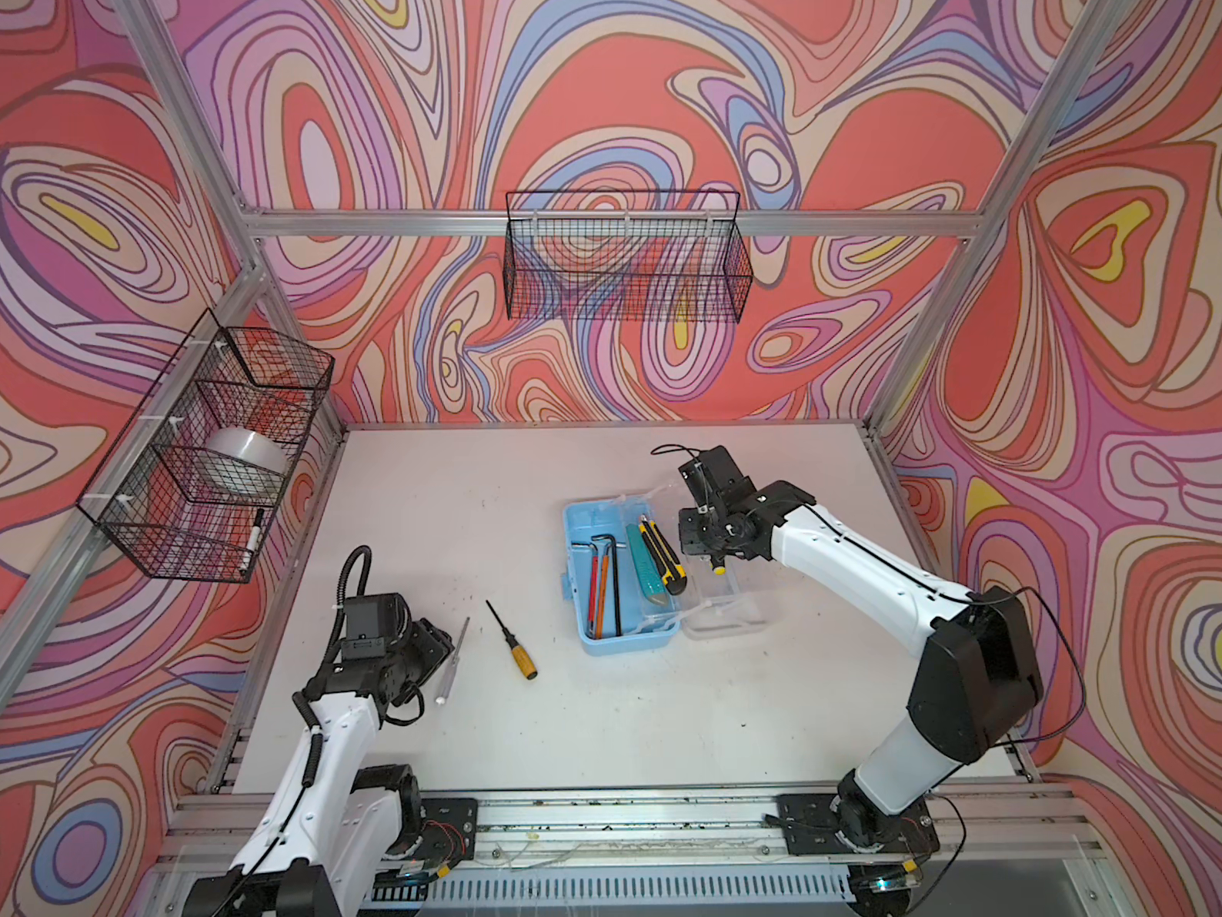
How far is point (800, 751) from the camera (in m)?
0.823
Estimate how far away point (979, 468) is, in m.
0.952
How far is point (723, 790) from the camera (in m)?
0.792
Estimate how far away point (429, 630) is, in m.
0.792
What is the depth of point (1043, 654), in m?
0.829
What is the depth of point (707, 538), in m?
0.747
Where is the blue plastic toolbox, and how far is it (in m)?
(624, 584), 0.995 m
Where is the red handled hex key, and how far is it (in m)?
(593, 572), 1.009 m
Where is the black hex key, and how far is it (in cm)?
(617, 587), 97.6 cm
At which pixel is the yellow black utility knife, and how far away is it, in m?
(673, 573), 0.900 m
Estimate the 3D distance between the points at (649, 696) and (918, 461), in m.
0.730
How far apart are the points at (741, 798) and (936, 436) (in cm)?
75.1
